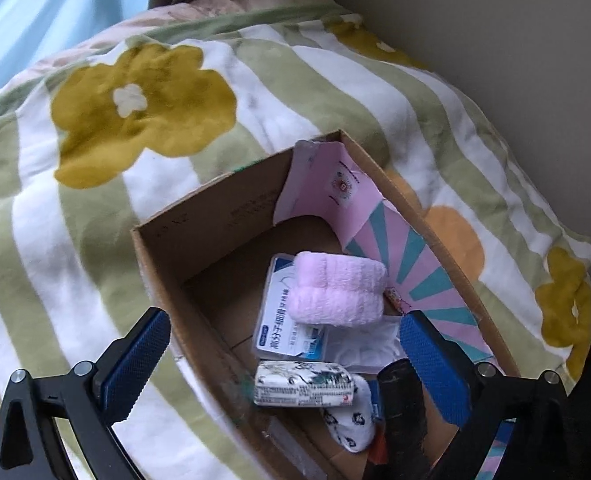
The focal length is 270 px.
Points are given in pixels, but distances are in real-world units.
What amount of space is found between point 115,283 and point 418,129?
0.388m

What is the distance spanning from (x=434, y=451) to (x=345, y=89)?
1.365 ft

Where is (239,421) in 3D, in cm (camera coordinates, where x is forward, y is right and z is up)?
(11.7, -2.8, -9.3)

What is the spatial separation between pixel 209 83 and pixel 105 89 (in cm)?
14.2

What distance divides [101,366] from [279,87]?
0.323m

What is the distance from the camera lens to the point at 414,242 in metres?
0.189

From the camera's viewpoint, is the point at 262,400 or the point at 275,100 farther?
the point at 275,100

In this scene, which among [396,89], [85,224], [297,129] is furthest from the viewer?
[396,89]

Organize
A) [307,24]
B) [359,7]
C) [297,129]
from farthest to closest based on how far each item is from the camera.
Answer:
1. [359,7]
2. [307,24]
3. [297,129]

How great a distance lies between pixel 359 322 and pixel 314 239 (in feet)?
0.340

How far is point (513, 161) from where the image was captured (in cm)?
42.3

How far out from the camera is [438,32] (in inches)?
18.27

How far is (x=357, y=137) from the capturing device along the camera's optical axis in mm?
277

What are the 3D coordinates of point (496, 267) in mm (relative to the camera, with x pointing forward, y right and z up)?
(289, 265, -36)

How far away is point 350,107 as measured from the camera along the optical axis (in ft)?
0.926

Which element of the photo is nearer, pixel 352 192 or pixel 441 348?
pixel 441 348

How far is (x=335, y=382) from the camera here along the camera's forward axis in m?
0.153

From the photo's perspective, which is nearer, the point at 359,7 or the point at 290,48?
the point at 290,48

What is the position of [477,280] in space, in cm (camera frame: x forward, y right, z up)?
(28.4, 22.5, -5.0)

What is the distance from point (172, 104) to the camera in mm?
274

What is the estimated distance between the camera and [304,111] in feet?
0.920

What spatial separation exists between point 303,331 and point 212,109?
0.247 meters

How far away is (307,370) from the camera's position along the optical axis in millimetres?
163
